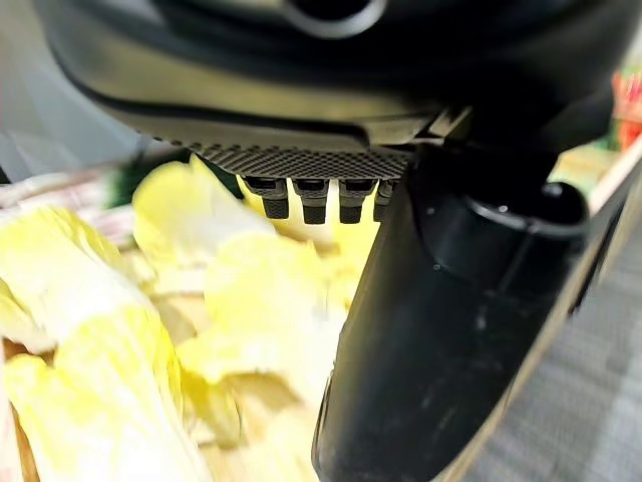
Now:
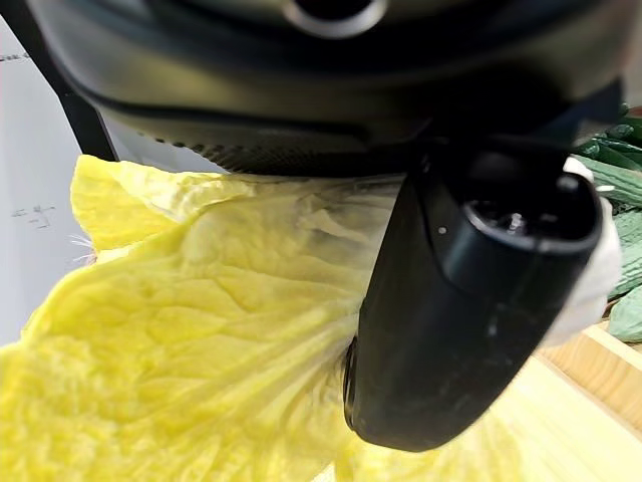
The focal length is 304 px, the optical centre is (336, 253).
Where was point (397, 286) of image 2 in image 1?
on the gripper
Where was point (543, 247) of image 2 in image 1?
on the gripper
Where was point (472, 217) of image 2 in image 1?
moved
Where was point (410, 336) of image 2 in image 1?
on the gripper
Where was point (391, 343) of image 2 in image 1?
on the gripper
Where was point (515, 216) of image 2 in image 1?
on the gripper
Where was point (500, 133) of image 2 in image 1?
on the gripper
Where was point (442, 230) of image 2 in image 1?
on the gripper
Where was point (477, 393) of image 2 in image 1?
on the gripper
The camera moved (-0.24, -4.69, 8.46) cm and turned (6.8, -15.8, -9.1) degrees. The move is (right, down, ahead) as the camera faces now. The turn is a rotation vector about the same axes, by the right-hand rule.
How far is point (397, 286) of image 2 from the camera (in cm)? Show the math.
Same point in image 1: it moves with the camera, so can't triangulate
Depth ≈ 6.1 cm
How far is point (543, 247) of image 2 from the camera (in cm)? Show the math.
Same point in image 1: it moves with the camera, so can't triangulate
Depth ≈ 4.5 cm
